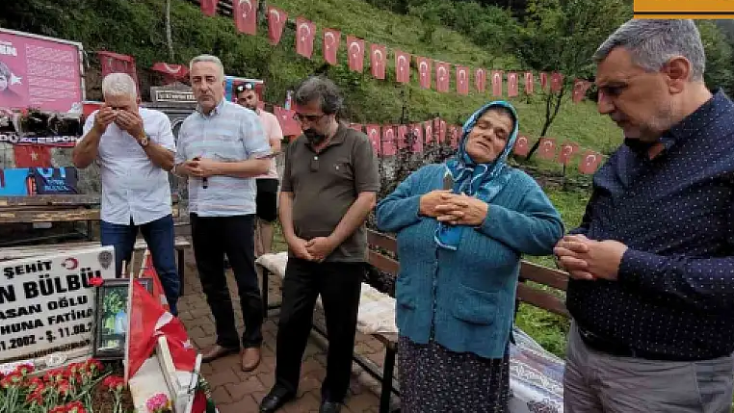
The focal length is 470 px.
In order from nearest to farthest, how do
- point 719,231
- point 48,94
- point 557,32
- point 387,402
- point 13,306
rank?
point 719,231
point 13,306
point 387,402
point 48,94
point 557,32

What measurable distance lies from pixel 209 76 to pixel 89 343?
1652mm

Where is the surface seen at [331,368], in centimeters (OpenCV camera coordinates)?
(-21, 94, 267)

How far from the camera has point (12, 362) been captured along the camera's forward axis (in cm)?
191

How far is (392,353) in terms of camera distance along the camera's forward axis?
2.51m

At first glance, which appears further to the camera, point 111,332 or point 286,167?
point 286,167

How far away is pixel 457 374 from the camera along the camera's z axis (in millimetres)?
1942

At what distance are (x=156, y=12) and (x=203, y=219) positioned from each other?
752 centimetres

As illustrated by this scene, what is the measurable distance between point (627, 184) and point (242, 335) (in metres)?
3.07

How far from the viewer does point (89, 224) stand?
5.86 metres

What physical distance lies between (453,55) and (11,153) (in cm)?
1570

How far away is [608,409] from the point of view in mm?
1499

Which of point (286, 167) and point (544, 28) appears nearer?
point (286, 167)

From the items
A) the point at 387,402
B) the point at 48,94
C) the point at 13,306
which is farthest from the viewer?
the point at 48,94

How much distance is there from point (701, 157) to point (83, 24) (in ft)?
27.2

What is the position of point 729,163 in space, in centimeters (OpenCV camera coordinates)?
(90, -10, 129)

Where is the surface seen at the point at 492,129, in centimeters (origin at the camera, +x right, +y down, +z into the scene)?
(47, -29, 188)

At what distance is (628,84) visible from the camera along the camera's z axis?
54.8 inches

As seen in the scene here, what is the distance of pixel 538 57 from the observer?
13.4m

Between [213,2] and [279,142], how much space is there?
2.51 m

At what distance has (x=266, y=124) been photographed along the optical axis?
4788 millimetres

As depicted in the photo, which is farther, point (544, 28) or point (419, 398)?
point (544, 28)

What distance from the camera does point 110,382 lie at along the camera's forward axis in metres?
1.74
